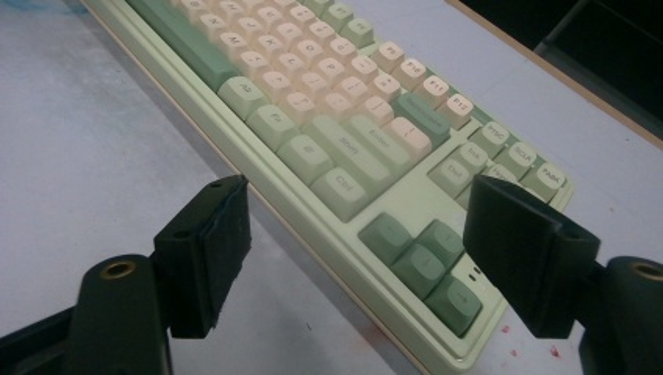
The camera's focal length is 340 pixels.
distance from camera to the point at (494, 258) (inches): 3.4
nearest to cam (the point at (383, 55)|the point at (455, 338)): point at (455, 338)
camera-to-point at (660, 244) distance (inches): 10.0
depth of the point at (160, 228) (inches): 5.7
